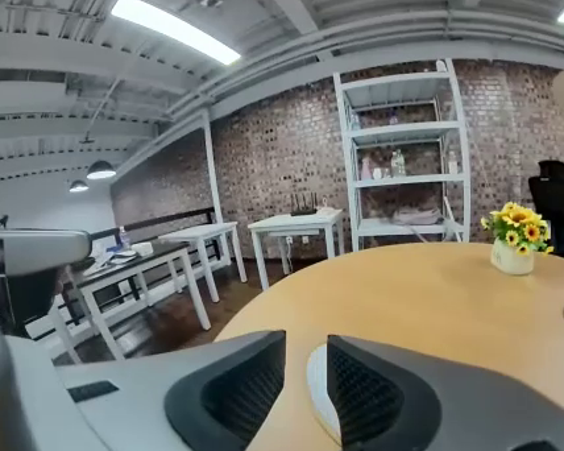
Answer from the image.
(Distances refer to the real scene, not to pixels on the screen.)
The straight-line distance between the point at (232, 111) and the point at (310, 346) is 3.3 meters.
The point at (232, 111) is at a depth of 2.8 meters.
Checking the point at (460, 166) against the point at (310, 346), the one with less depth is the point at (310, 346).
